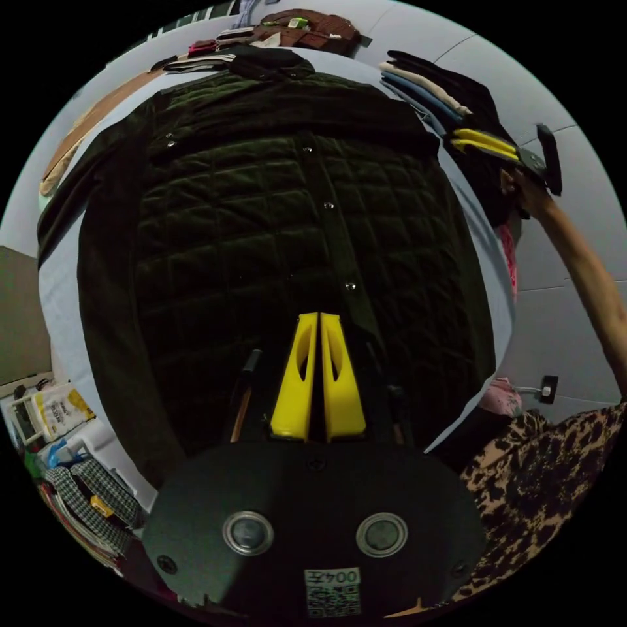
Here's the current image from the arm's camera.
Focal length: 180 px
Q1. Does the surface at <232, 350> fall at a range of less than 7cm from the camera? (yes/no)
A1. No

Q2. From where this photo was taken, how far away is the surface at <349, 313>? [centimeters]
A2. 17.1

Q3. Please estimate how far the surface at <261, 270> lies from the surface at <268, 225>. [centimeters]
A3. 4.3

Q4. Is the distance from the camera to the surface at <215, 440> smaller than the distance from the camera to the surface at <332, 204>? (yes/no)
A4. Yes

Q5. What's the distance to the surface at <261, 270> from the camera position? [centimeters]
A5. 15.2

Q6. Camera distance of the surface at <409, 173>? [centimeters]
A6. 20.3

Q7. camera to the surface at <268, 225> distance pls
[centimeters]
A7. 15.3

